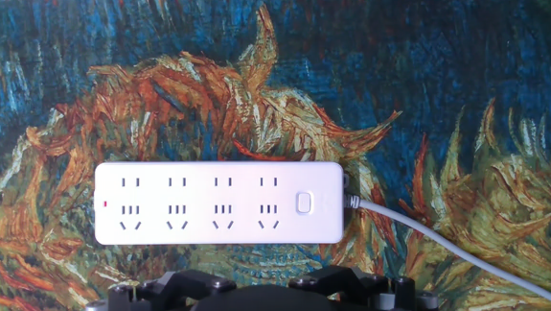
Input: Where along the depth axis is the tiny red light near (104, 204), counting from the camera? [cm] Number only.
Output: 39.6
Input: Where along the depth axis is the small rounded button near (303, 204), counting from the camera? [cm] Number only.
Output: 40.1
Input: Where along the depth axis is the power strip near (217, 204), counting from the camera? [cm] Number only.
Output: 39.7
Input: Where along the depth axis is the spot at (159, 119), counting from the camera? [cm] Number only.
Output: 42.4
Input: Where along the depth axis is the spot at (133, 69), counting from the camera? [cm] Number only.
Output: 42.3
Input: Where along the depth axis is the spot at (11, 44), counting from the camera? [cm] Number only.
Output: 41.9
